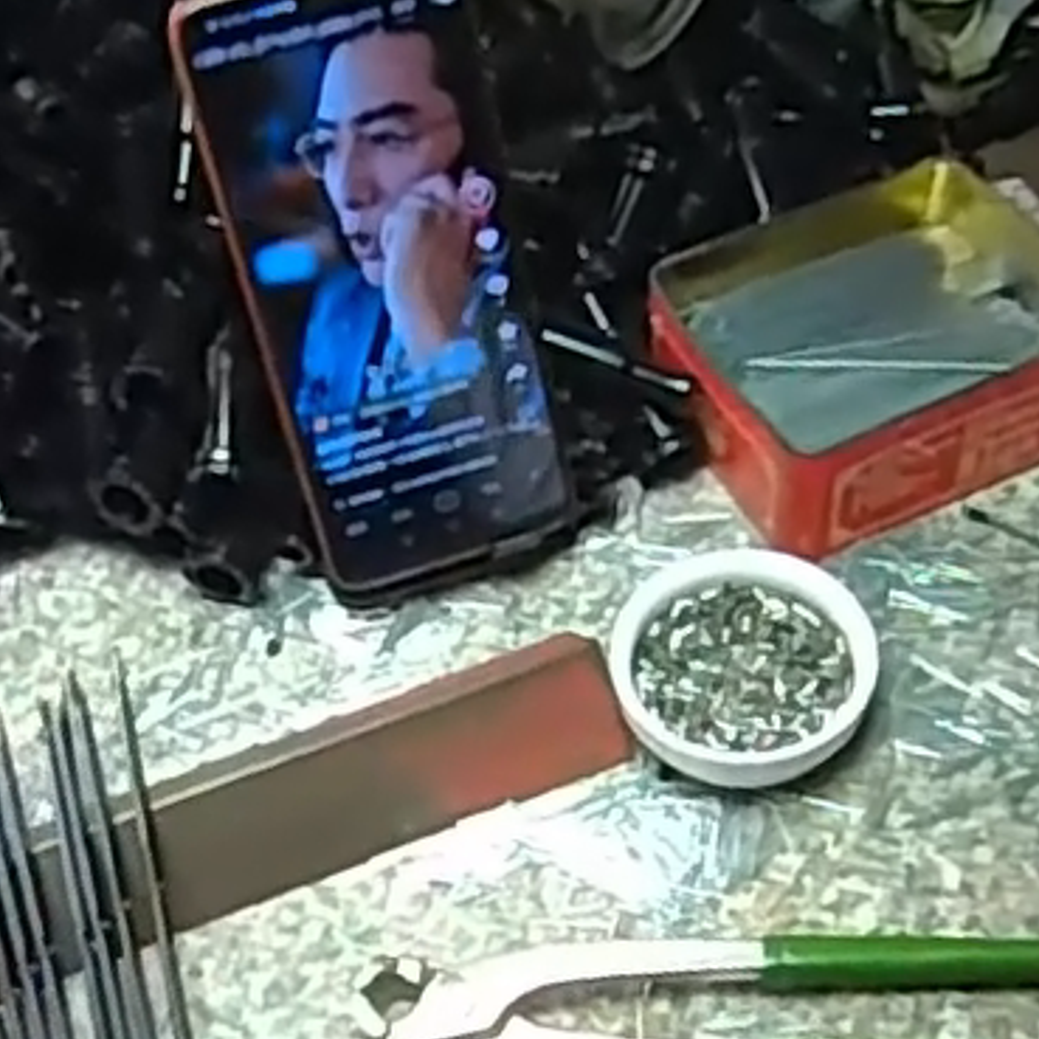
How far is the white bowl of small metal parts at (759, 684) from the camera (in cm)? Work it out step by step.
Edge pixels: (607, 669), (881, 669)
True span ≈ 7.7 cm
Apparent span = 881 - 607 = 274 px
Focal length ≈ 1570 px
Distance from the camera = focal length × true span / apparent span = 1570 × 7.7 / 274 = 44.1 cm
